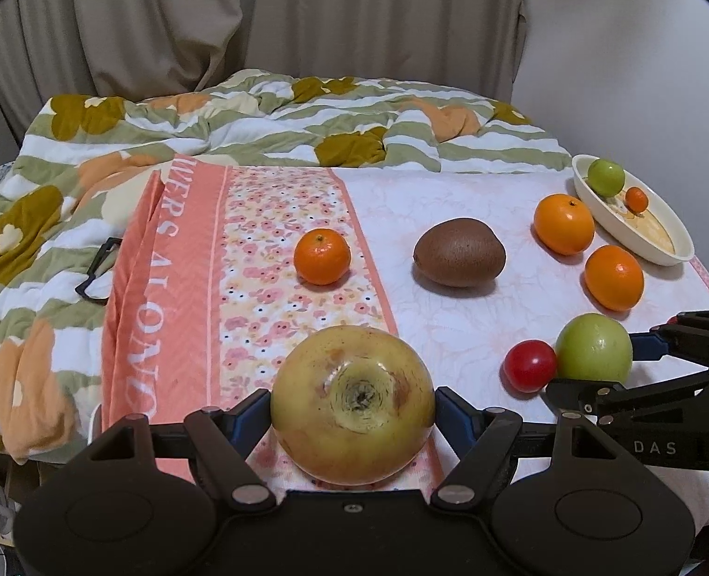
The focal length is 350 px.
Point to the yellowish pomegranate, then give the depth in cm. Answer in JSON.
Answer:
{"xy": [353, 402], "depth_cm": 11.7}

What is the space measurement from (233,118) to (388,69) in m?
0.809

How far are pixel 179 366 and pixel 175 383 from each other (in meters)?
0.011

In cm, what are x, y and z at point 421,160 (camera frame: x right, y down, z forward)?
(12.9, -25.1, 64.0)

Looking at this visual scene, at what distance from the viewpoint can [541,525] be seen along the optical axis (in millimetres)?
44

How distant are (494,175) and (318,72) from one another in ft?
3.801

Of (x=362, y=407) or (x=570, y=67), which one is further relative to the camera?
(x=570, y=67)

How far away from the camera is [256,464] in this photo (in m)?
0.154

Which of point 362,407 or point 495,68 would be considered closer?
point 362,407

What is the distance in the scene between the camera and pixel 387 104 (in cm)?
91.5

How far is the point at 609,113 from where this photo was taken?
0.786 meters

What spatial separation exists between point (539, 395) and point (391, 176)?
0.245 meters

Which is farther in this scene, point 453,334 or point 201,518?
point 453,334

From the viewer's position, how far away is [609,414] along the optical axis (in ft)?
0.378

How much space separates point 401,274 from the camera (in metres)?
0.245

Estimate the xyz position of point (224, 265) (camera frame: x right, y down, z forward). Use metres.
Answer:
(-0.093, -0.017, 0.239)

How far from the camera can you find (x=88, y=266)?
1.591ft

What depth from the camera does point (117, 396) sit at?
143 millimetres
